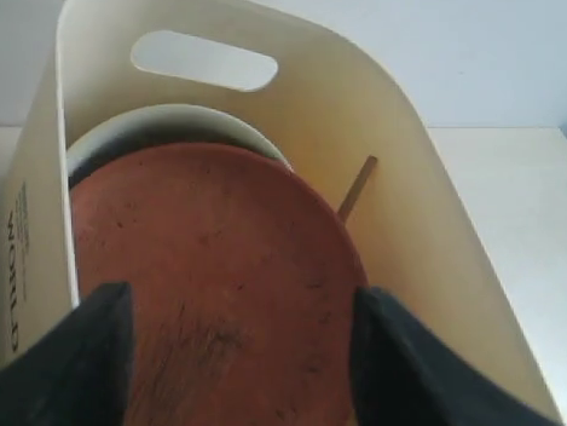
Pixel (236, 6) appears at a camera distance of 0.251 metres.
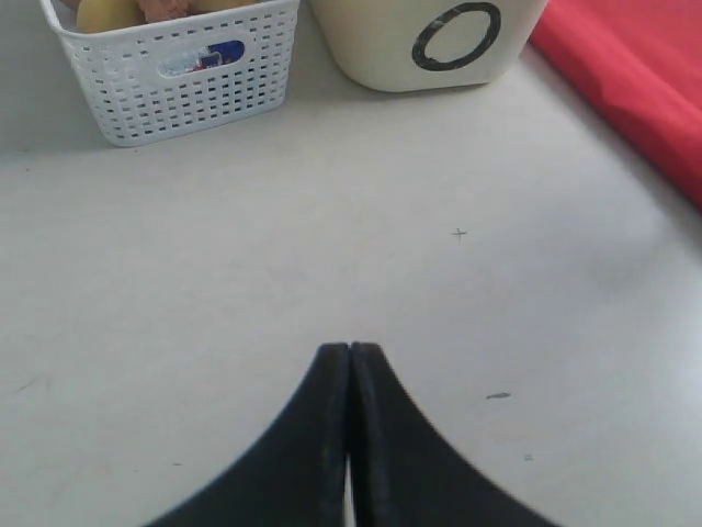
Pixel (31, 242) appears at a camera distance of 0.301 metres.
